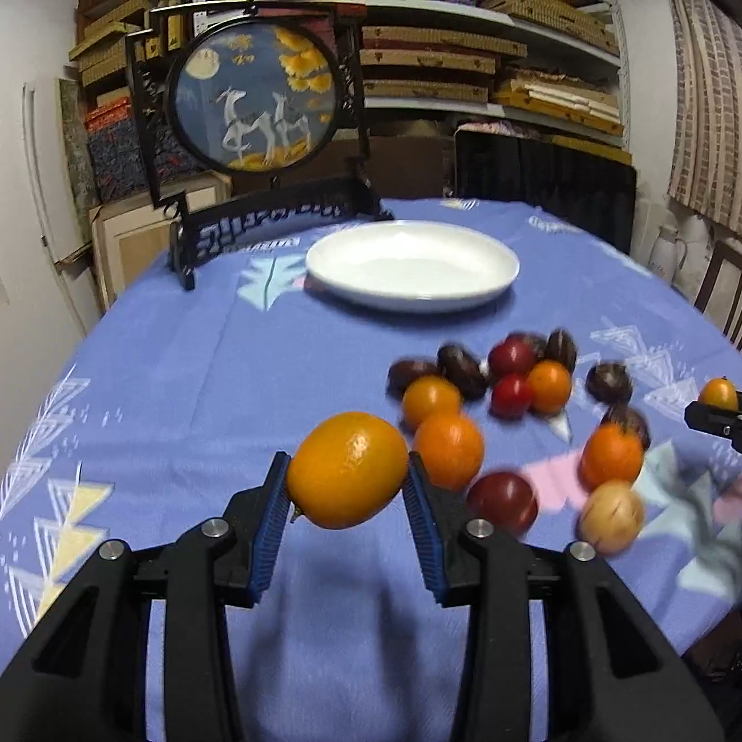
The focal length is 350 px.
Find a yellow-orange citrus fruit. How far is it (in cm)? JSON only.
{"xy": [347, 470], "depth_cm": 10.0}
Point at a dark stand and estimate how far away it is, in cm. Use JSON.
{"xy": [260, 115], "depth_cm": 43.7}
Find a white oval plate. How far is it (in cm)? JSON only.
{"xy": [411, 274], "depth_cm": 41.8}
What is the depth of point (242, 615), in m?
0.14
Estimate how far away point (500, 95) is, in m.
0.99
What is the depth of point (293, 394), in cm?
27.0
